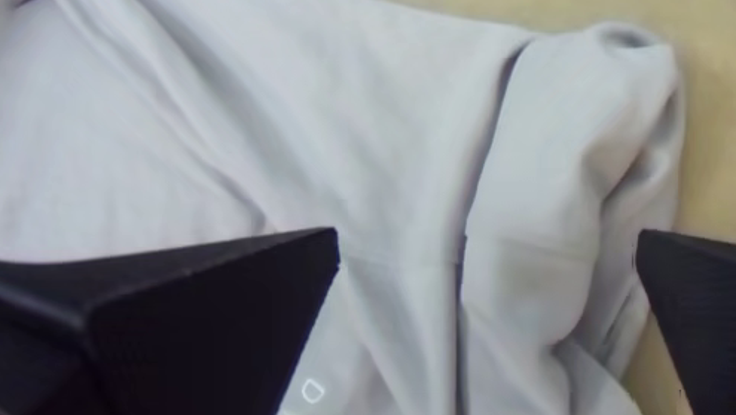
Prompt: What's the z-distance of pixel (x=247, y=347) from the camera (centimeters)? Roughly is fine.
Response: 8 cm

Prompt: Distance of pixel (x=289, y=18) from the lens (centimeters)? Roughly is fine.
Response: 26 cm

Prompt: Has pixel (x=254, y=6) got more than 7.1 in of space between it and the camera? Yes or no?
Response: yes

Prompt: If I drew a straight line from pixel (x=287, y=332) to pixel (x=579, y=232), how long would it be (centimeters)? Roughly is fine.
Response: 12 cm

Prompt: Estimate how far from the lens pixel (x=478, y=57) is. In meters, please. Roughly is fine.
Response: 0.21 m

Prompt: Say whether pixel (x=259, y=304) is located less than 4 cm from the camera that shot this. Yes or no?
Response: no

